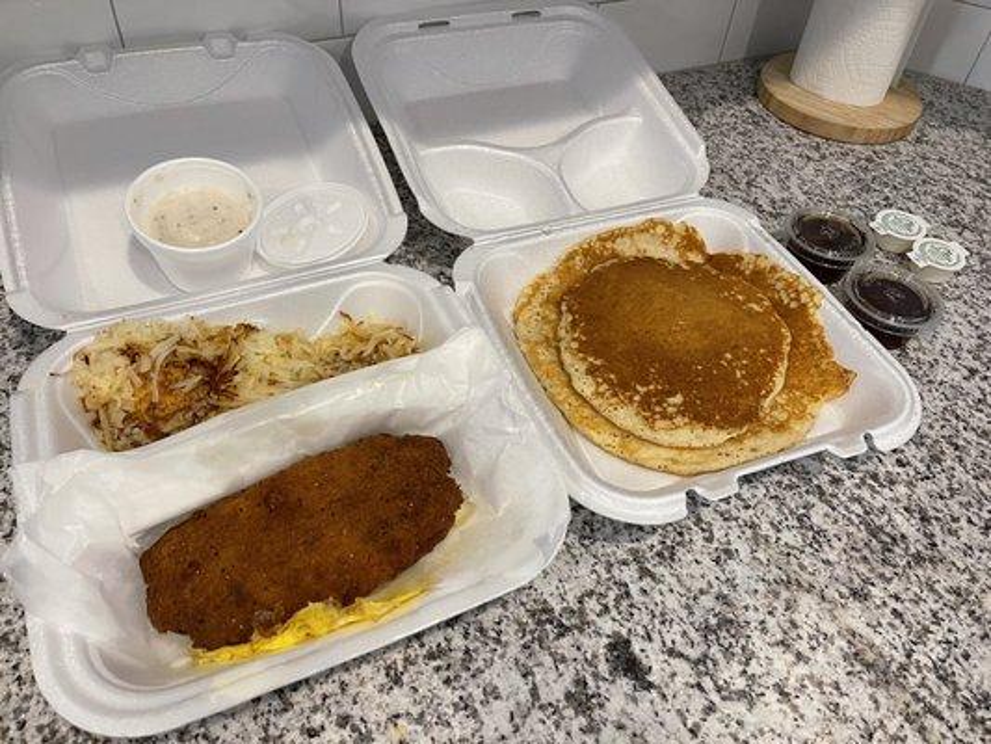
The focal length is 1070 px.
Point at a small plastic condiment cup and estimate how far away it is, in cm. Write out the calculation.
Position in the image: (194, 257)
Edges: (162, 162), (227, 283)
Apparent size = √((227 − 162)² + (283 − 162)²) = 137 px
Real size ≈ 7.4 cm
Distance = focal length × real size / apparent size = 1070 × 7.4 / 137 = 57.8 cm
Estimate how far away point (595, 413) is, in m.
0.533
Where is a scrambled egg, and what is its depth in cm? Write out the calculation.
Position in the image: (309, 627)
Edges: (196, 663), (424, 590)
Apparent size = √((424 − 196)² + (663 − 590)²) = 239 px
Real size ≈ 9.9 cm
Distance = focal length × real size / apparent size = 1070 × 9.9 / 239 = 44.3 cm
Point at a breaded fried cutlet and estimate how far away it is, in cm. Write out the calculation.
Position in the image: (300, 540)
Edges: (147, 607), (449, 473)
Apparent size = √((449 − 147)² + (607 − 473)²) = 330 px
Real size ≈ 14.1 cm
Distance = focal length × real size / apparent size = 1070 × 14.1 / 330 = 45.7 cm
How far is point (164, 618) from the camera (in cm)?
44.1
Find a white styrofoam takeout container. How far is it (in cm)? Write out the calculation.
Position in the image: (279, 438)
Edges: (28, 638), (519, 398)
Apparent size = √((519 − 28)² + (638 − 398)²) = 547 px
Real size ≈ 24.1 cm
Distance = focal length × real size / apparent size = 1070 × 24.1 / 547 = 47.1 cm
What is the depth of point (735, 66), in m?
0.808
